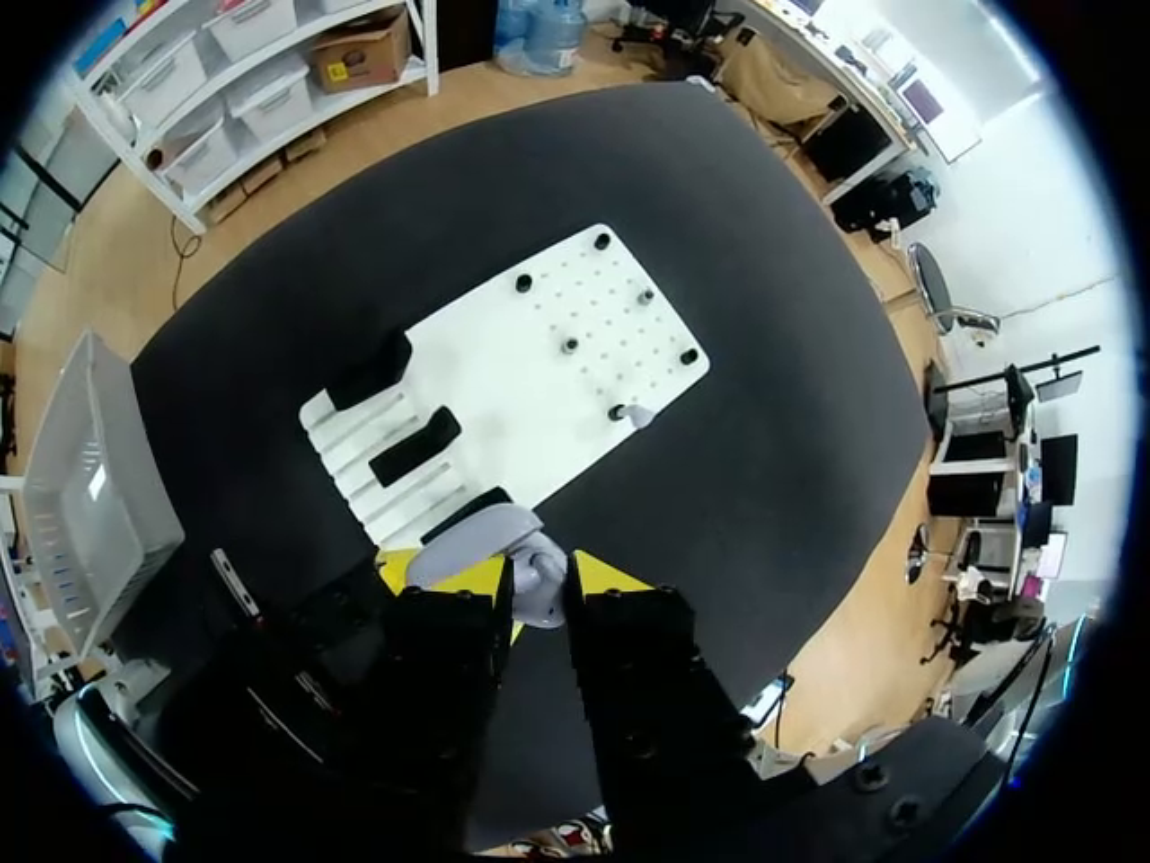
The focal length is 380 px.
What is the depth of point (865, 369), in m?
0.356
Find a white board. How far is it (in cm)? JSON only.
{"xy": [532, 400], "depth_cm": 27.2}
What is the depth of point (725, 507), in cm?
29.6
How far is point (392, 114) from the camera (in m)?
1.079
